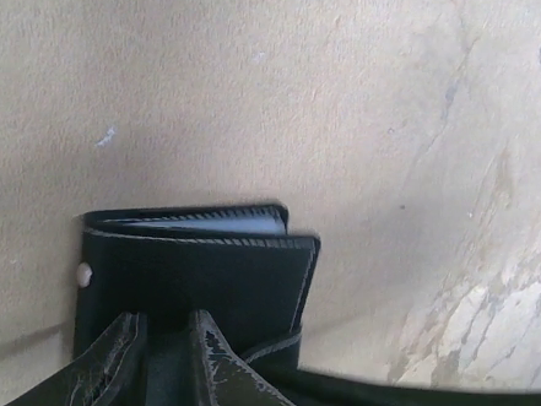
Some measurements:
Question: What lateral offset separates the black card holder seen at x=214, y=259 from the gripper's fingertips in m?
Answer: Right by 0.014m.

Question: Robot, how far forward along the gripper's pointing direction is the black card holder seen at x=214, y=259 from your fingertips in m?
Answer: About 0.020m.

